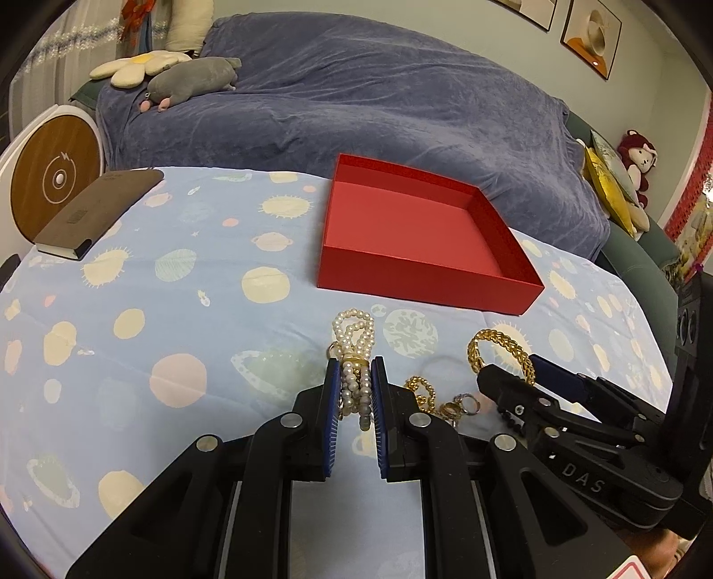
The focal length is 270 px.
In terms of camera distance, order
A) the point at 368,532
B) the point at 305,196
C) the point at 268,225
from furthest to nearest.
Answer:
the point at 305,196 > the point at 268,225 > the point at 368,532

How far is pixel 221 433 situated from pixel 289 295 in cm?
13.2

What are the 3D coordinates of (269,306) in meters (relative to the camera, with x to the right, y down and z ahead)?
(-0.075, 0.006, 0.226)

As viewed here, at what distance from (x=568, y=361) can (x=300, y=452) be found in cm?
33.7

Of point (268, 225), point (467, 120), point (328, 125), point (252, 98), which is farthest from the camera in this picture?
point (467, 120)

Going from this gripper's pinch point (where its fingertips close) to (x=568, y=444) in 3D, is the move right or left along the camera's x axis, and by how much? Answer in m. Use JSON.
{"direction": "right", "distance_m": 0.080}

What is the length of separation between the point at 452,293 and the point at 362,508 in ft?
0.67

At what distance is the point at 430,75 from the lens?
0.89m

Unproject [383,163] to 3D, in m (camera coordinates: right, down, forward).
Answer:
(0.039, -0.208, 0.386)

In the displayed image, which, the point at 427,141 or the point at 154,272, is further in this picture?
the point at 427,141

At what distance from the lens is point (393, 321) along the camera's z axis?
0.803 ft

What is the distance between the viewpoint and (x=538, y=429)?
9.4 centimetres

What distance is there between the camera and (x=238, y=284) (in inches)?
9.23

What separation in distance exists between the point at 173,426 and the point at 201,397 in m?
0.03

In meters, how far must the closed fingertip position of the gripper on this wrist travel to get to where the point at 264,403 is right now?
0.08

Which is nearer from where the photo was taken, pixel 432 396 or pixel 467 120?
pixel 432 396

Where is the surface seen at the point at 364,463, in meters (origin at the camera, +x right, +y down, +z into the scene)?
(0.004, 0.108, 0.159)

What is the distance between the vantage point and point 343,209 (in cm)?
35.4

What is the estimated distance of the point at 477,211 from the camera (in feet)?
1.33

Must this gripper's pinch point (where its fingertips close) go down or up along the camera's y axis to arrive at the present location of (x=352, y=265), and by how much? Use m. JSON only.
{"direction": "up", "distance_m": 0.063}

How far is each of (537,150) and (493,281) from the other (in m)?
1.25

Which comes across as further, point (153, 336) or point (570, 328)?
point (570, 328)

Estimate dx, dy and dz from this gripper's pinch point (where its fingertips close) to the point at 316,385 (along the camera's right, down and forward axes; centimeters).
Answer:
(-3.0, 2.7, 6.0)

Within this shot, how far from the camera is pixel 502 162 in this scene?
835 mm

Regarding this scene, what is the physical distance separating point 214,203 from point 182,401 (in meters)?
0.26

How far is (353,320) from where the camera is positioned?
15.2cm

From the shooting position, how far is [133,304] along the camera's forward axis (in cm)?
19.0
